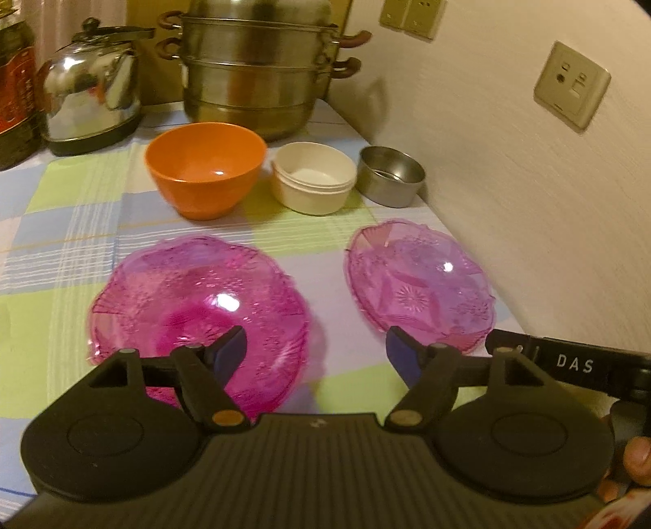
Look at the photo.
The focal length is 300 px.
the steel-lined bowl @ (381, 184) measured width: 10.0 centimeters
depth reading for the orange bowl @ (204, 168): 39.2 centimeters
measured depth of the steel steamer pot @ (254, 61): 38.5 centimeters
